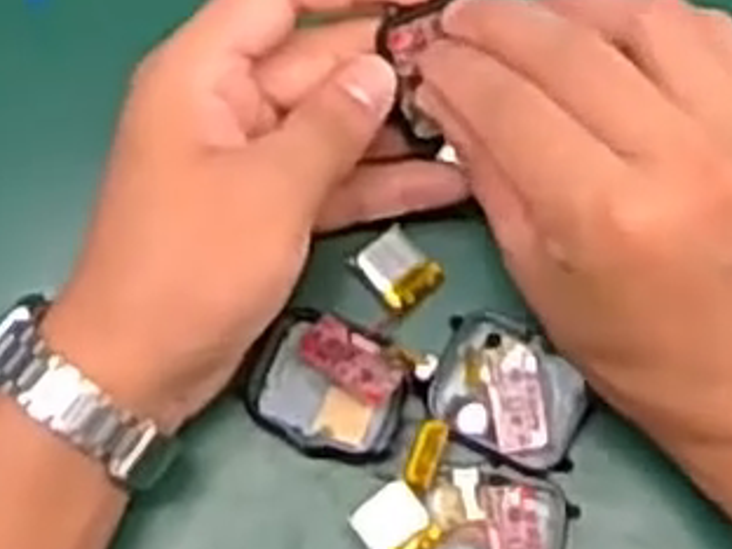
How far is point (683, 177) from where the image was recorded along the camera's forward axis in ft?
1.252

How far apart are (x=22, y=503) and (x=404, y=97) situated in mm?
152

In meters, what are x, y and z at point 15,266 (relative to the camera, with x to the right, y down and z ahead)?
(-0.106, -0.003, 0.489)

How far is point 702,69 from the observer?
40.1 centimetres

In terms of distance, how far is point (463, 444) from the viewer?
1.497ft

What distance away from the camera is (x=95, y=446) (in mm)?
415

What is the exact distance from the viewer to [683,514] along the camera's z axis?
0.460 meters

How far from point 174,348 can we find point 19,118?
0.122 meters

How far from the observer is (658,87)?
1.301 ft

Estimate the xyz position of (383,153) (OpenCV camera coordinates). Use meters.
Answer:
(0.005, -0.035, 0.465)

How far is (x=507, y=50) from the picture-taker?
410 millimetres

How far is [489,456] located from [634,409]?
0.163 ft

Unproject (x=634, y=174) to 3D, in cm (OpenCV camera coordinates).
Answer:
(6.3, -2.3, 38.0)

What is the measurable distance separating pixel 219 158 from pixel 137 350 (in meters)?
0.053

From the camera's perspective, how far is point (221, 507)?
0.465 metres

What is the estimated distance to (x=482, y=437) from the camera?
1.496ft
